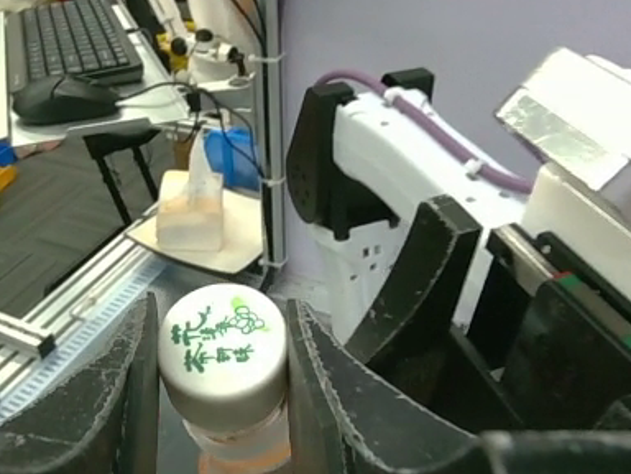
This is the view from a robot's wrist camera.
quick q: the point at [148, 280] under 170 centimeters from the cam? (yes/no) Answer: yes
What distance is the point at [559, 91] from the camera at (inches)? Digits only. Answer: 6
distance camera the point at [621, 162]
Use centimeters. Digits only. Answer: 15
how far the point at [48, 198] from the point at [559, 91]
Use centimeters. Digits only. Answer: 278
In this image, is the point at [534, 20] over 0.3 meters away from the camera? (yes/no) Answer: yes
